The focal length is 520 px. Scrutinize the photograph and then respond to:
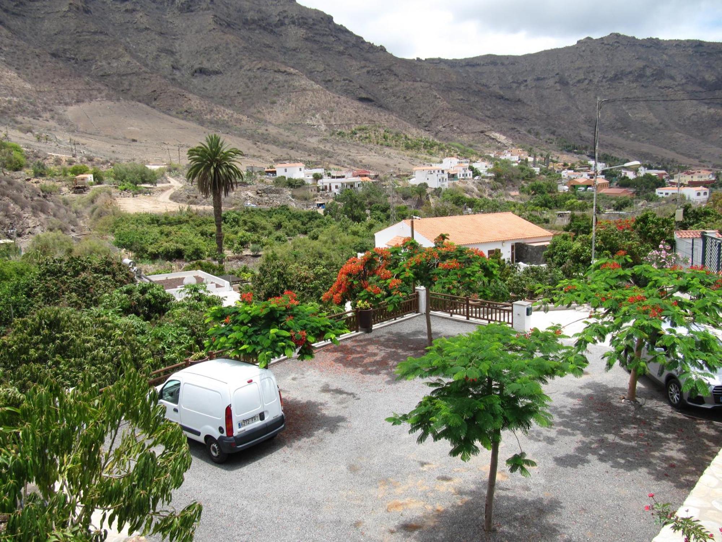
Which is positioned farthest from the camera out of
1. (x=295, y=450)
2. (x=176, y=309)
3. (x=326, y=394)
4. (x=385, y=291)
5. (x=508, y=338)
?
(x=176, y=309)

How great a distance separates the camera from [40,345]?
39.1ft

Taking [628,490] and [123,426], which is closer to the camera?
[628,490]

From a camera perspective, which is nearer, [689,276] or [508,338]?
[508,338]

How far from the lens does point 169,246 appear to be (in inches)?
1763

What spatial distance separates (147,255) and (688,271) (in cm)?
4170

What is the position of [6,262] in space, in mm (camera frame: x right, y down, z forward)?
(-16250, -389, 23984)

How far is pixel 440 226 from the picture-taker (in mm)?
36969

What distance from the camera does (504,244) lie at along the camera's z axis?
3684 centimetres

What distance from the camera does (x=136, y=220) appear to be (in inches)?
2069

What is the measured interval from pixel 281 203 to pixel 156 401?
70.5 m

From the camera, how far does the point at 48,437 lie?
4035 mm

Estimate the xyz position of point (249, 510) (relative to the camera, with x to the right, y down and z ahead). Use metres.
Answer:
(-1.55, 3.32, 7.27)

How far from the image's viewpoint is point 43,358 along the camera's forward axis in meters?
11.8

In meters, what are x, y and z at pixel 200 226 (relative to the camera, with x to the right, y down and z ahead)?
(-17.05, -4.76, 55.44)

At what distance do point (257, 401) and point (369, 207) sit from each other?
66.1 meters

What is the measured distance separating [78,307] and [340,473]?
47.6ft

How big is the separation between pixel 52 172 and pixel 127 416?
71.4 m

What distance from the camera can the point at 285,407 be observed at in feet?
35.6

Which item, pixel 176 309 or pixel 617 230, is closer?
pixel 176 309

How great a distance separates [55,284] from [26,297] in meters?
1.00

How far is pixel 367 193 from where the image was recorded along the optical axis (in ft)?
250

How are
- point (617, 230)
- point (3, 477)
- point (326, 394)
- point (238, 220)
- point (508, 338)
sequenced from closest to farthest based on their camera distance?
point (3, 477)
point (508, 338)
point (326, 394)
point (617, 230)
point (238, 220)
